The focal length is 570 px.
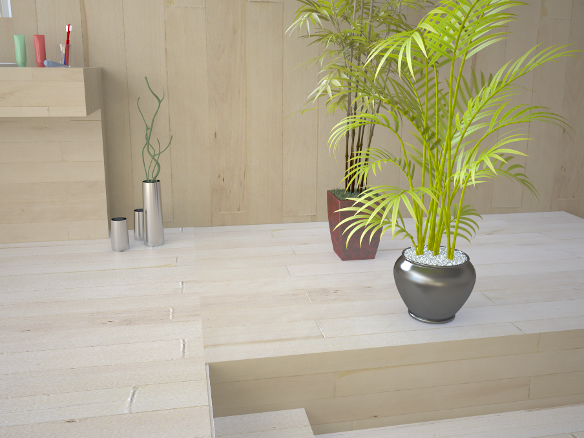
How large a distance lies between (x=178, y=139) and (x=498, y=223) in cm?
169

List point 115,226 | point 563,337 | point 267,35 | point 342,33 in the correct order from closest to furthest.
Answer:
point 563,337 < point 342,33 < point 115,226 < point 267,35

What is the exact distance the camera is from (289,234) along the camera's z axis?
2.75 m

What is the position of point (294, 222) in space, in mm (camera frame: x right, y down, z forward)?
(15, 18, 2959)

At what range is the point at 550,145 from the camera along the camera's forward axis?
3122mm

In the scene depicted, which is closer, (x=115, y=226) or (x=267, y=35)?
(x=115, y=226)

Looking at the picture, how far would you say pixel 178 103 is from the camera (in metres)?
2.69

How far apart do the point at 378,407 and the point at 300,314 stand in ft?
1.23

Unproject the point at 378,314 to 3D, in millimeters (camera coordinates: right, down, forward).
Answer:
(286, 312, 1889)

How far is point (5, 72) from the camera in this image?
6.70 feet

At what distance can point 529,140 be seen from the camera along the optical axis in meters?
3.09

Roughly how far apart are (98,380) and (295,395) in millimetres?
541

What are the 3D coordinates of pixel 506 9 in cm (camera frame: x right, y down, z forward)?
(110, -107, 287)

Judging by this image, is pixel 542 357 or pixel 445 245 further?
pixel 445 245

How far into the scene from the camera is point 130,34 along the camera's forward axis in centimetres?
258

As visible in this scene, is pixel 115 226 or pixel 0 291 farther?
pixel 115 226

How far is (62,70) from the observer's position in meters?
2.07

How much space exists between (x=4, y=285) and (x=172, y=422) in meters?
1.12

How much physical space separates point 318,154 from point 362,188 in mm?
602

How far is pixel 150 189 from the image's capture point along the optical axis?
2490mm

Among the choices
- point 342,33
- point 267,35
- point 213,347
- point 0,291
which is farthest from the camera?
point 267,35

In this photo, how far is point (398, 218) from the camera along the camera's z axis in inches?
121

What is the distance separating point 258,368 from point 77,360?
495mm
